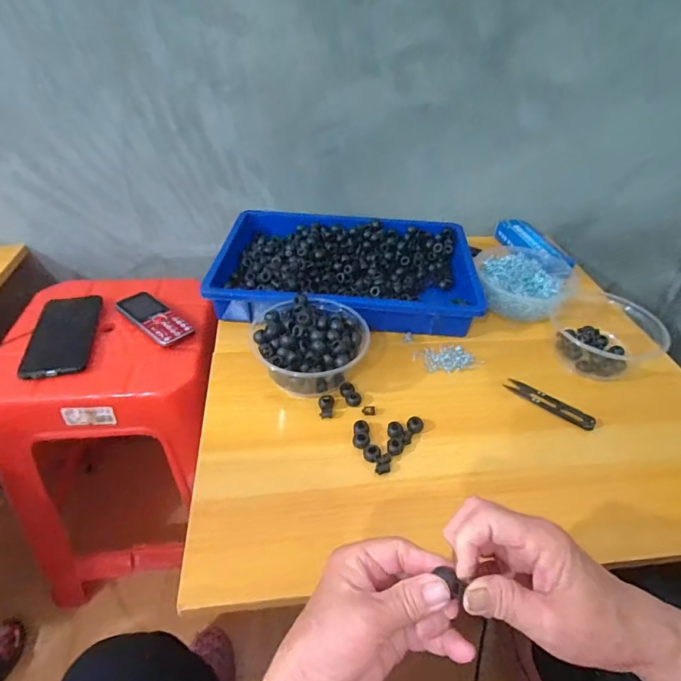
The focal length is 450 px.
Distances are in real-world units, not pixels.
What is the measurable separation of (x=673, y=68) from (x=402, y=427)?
0.725m

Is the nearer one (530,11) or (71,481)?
(530,11)

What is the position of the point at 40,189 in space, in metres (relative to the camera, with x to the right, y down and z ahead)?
(-0.480, -0.241, 0.721)

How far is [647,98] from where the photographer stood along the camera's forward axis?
29.17 inches

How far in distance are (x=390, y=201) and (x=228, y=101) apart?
11.68 inches

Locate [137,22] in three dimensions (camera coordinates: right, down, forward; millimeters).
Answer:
(-267, -419, 595)

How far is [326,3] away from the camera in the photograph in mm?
585

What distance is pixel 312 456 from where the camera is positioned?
467 millimetres

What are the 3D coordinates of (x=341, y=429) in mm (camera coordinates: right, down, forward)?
(1, 96, 489)

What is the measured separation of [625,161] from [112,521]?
48.91 inches

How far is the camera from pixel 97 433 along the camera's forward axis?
58.8cm

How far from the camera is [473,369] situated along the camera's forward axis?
56.6 cm

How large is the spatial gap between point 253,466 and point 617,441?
1.286 feet

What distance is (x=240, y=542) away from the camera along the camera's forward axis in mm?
393

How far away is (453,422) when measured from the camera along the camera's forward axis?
19.72 inches

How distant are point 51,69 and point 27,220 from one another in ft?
0.820

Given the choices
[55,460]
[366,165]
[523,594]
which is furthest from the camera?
[55,460]

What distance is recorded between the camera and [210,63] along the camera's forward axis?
63.1cm

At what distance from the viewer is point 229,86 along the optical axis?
64.8cm

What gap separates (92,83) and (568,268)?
736 millimetres

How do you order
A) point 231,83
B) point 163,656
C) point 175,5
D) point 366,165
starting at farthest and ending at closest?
point 366,165 → point 231,83 → point 175,5 → point 163,656

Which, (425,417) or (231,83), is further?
(231,83)
